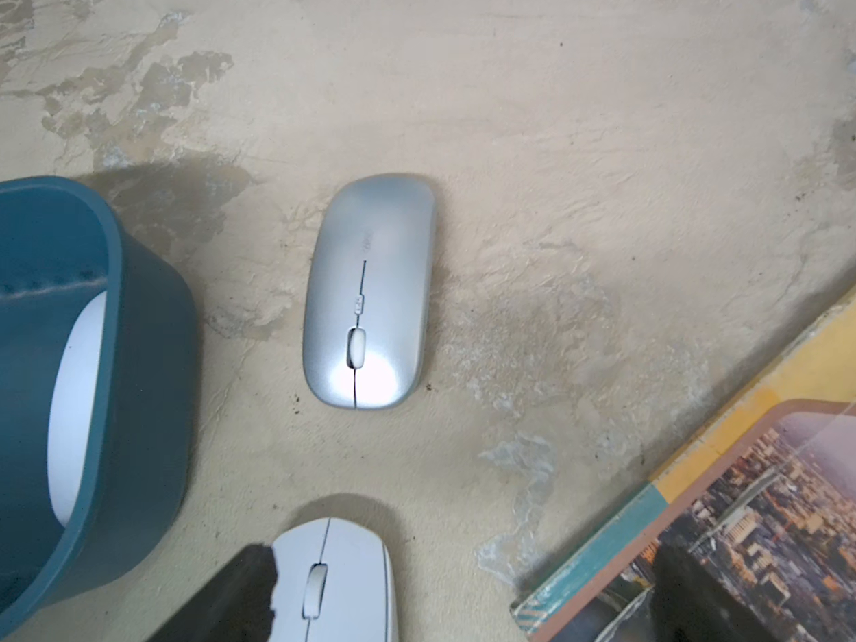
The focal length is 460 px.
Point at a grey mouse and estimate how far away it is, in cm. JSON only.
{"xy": [367, 290], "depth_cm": 20.8}
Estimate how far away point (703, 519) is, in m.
0.18
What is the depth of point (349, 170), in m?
0.26
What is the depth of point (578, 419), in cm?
20.4
